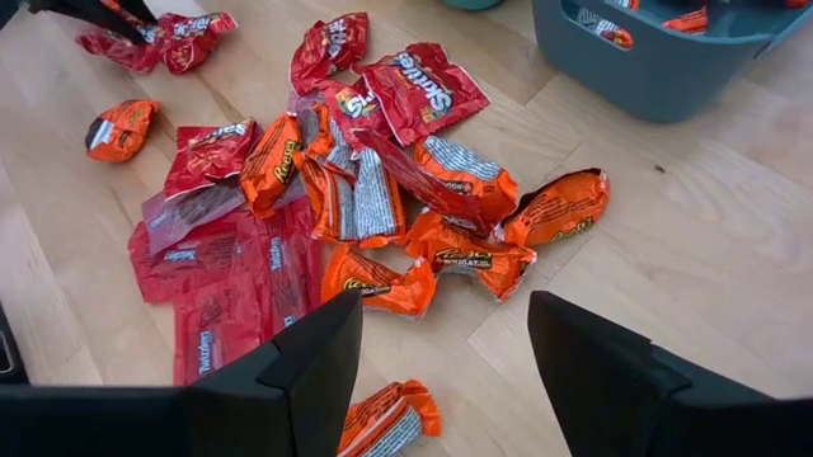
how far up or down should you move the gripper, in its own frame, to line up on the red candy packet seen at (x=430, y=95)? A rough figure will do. It's 4 cm up.
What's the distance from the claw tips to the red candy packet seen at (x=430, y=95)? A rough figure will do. Estimated at 20 cm.
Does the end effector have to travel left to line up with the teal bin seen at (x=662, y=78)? No.
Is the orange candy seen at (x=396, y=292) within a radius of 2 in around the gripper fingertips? No.
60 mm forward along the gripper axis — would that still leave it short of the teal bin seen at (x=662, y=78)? Yes.
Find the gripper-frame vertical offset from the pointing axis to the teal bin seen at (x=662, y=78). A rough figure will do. For the arm to point straight at the teal bin seen at (x=662, y=78), its up/down shift in the gripper frame is 6 cm up.
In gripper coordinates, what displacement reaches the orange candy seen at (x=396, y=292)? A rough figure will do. You'd move 2 cm left, 5 cm down and 10 cm forward.
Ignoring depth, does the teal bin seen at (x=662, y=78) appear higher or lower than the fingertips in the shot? The teal bin seen at (x=662, y=78) is higher in the shot.
